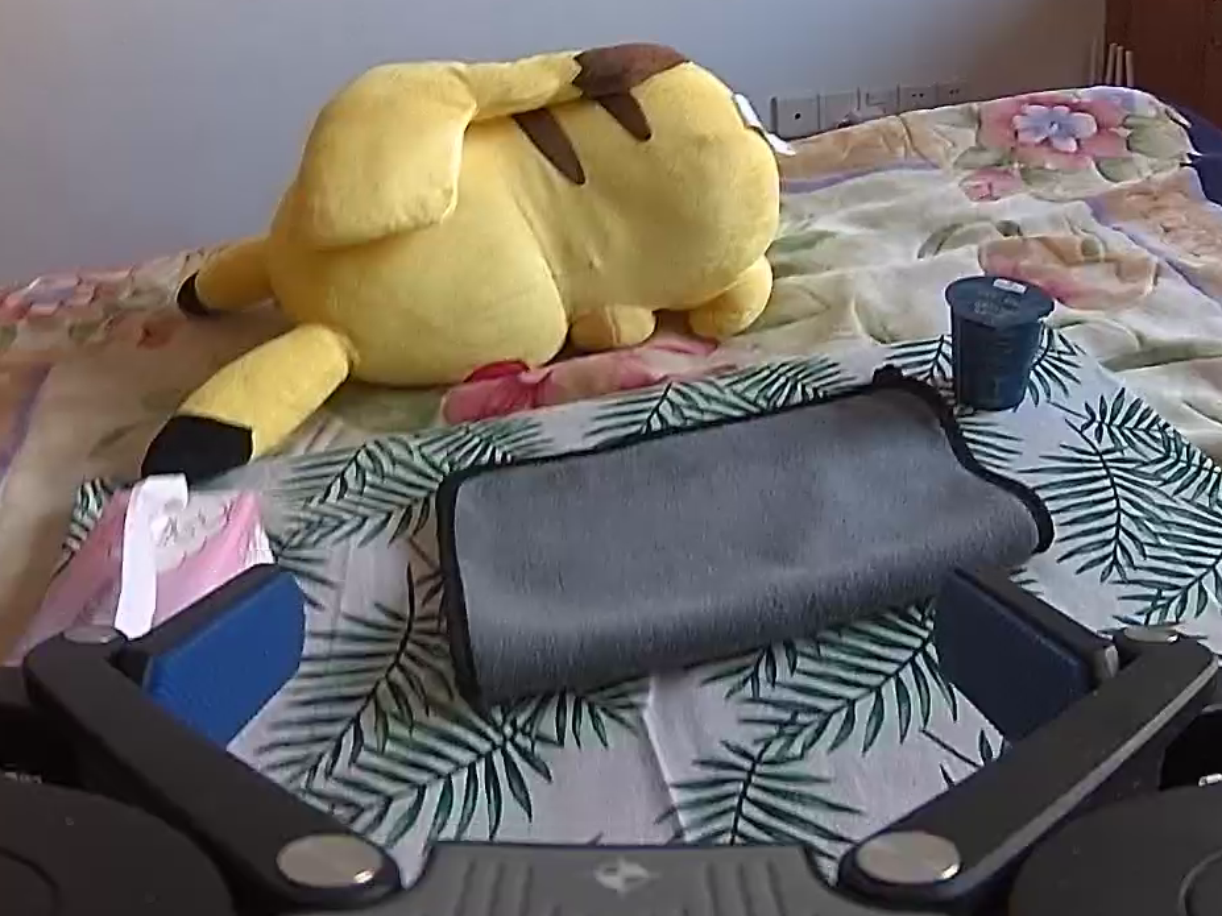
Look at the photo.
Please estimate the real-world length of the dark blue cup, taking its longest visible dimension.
3 inches.
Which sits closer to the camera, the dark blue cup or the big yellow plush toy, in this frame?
The dark blue cup.
